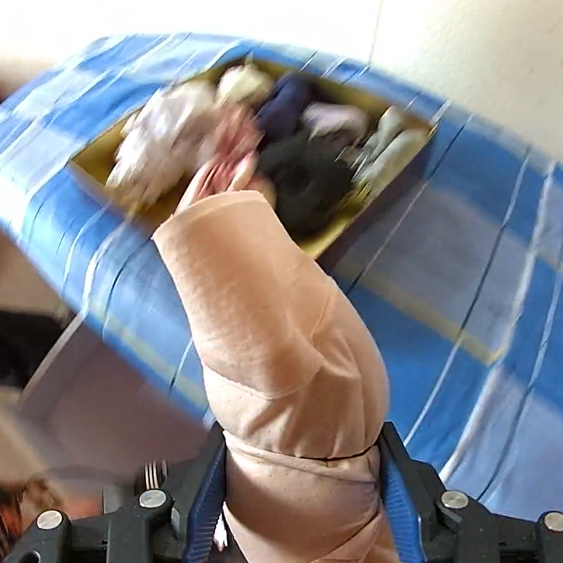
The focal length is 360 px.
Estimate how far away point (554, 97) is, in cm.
34.2
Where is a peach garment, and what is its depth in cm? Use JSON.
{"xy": [295, 379], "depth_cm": 9.1}
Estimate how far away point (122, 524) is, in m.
0.063
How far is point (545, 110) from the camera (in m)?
0.367
